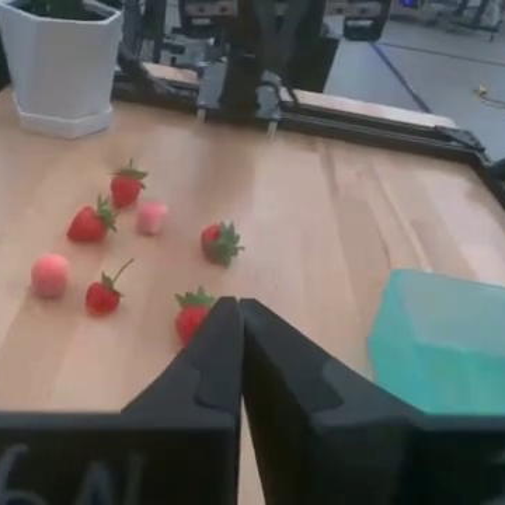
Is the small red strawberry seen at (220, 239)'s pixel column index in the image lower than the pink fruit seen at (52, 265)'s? no
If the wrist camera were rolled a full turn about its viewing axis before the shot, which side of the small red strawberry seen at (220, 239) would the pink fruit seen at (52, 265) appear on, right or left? left
